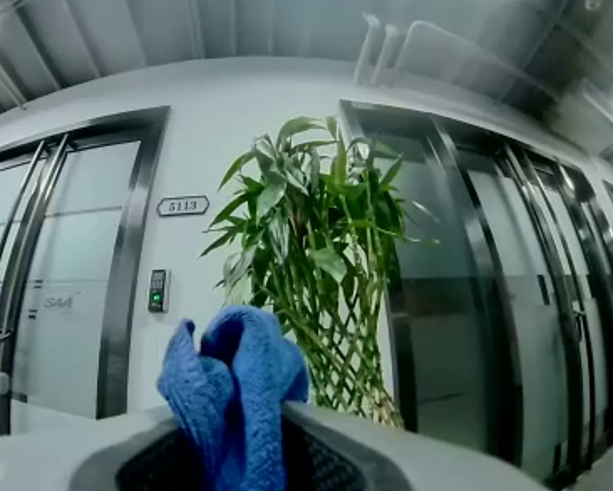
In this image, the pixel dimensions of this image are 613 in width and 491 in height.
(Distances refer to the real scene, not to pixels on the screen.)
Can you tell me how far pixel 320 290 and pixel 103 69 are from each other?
266.0 centimetres

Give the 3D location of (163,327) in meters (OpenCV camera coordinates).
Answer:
(-0.584, 0.336, 0.893)

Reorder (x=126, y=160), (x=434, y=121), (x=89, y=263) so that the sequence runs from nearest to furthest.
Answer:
1. (x=89, y=263)
2. (x=126, y=160)
3. (x=434, y=121)

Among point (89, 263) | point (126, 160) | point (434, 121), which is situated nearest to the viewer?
point (89, 263)

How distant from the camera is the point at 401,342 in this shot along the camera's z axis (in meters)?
1.065

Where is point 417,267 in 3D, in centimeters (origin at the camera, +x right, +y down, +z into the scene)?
(58.2, 10.4, 131.0)

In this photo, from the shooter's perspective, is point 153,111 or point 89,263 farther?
point 153,111

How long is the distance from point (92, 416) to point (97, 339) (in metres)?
0.365

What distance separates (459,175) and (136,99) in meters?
2.264

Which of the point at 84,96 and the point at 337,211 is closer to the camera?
the point at 337,211

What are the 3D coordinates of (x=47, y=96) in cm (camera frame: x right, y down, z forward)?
(-233.9, -156.3, 147.7)

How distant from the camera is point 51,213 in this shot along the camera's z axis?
3.518ft

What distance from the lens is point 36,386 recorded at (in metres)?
0.681

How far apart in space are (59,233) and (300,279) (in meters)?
1.458

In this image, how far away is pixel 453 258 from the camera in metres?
1.384

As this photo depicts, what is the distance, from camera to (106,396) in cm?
73.1

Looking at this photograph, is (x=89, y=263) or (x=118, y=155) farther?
(x=118, y=155)

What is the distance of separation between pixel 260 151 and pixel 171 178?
0.811 meters

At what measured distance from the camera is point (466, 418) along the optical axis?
40.18 inches

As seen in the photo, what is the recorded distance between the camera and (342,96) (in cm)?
173.5

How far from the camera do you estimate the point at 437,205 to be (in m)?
1.534

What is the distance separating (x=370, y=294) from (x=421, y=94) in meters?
2.063

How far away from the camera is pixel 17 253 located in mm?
881
